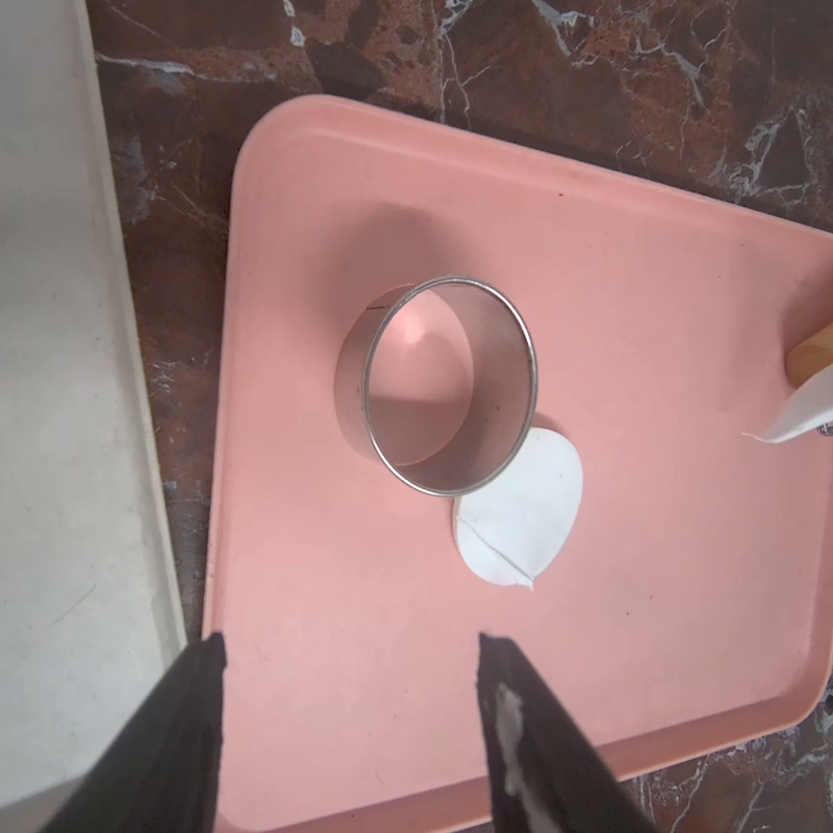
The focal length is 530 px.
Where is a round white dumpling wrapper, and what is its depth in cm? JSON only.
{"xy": [511, 520], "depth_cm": 23.0}
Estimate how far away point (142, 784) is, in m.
0.06
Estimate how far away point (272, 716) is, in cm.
20.1
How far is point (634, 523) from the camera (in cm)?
26.6
